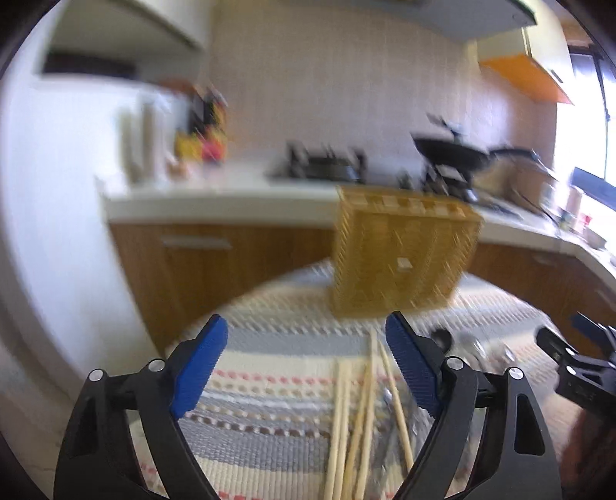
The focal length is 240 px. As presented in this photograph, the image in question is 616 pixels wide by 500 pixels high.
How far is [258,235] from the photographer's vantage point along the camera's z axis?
1.331ft

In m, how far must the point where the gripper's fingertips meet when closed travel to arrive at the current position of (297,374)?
0.124

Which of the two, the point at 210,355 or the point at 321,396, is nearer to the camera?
the point at 210,355

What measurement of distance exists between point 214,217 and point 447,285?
14.70 inches

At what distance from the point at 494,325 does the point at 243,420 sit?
14.19 inches

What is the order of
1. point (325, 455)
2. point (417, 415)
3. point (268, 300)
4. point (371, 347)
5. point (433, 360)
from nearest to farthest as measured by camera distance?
point (433, 360) < point (325, 455) < point (417, 415) < point (371, 347) < point (268, 300)

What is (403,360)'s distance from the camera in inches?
3.58

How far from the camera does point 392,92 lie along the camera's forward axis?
75.7 cm

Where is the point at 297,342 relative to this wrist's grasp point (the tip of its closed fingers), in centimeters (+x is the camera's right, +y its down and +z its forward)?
(-1.2, 6.3, 12.6)

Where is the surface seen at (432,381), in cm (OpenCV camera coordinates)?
(4.3, 4.4, 6.5)

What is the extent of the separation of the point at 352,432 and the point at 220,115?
0.938 m

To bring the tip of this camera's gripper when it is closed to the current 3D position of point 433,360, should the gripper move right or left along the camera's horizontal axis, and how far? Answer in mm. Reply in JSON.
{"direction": "right", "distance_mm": 47}

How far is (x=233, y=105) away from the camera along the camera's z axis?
0.762 meters

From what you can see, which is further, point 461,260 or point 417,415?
point 461,260

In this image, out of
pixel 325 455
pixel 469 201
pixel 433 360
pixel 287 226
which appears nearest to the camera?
pixel 433 360

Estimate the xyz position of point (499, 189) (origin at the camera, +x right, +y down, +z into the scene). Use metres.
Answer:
(1.055, -0.364, 0.948)

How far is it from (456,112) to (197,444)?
1.294 metres

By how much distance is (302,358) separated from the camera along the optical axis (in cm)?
23.8

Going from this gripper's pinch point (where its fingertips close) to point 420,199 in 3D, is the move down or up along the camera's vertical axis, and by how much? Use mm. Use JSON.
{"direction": "up", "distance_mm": 110}

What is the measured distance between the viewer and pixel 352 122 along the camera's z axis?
0.824m

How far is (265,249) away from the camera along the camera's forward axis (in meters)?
0.421

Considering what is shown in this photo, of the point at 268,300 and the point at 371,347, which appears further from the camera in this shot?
the point at 268,300

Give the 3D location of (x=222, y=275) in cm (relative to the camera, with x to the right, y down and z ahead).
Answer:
(-16.8, 3.9, 44.5)

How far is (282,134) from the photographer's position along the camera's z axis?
837mm

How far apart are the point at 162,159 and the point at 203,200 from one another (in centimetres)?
18.9

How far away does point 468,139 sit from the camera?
837mm

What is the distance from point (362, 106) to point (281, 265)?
751 millimetres
